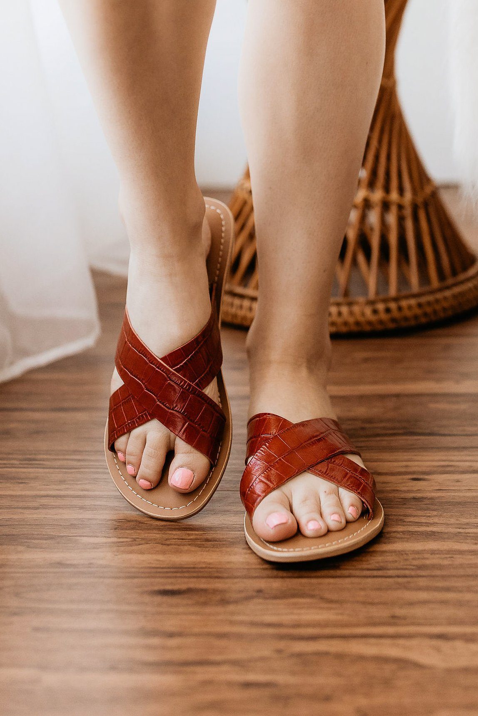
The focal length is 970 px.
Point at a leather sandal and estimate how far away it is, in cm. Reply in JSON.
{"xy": [175, 393], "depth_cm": 68.5}
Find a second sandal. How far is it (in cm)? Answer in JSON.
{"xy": [297, 458], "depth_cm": 68.2}
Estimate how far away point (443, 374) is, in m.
0.90
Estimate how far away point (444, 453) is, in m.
0.76
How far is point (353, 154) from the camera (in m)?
0.71
